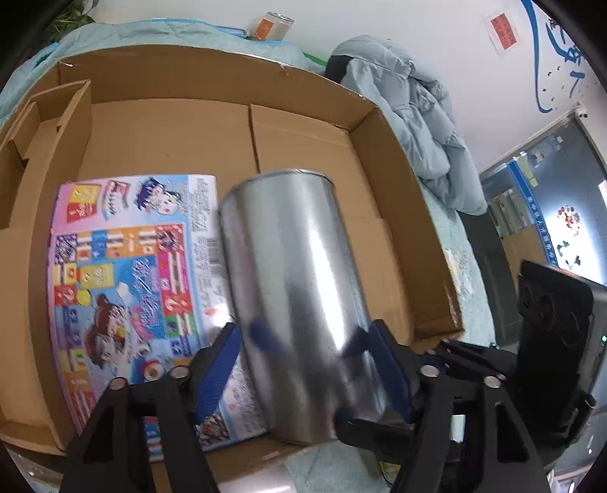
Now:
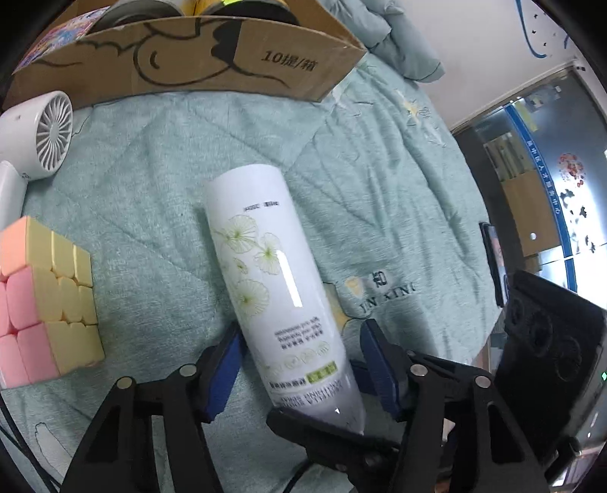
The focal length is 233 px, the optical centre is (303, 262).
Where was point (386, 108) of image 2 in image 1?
hidden
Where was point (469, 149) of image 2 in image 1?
hidden
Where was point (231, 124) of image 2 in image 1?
hidden
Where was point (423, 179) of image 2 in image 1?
hidden
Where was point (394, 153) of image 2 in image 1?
hidden
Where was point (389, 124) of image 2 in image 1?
hidden
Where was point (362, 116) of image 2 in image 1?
hidden
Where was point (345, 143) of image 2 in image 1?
hidden
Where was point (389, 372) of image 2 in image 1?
on the gripper
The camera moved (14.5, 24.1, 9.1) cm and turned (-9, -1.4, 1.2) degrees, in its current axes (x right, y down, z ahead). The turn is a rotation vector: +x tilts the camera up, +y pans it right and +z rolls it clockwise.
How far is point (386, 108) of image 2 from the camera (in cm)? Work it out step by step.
Same point in image 1: hidden, so can't triangulate
Depth by eye ≈ 26.3 cm
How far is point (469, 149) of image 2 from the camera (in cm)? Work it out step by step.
Same point in image 1: hidden, so can't triangulate
Depth by eye ≈ 180.3 cm
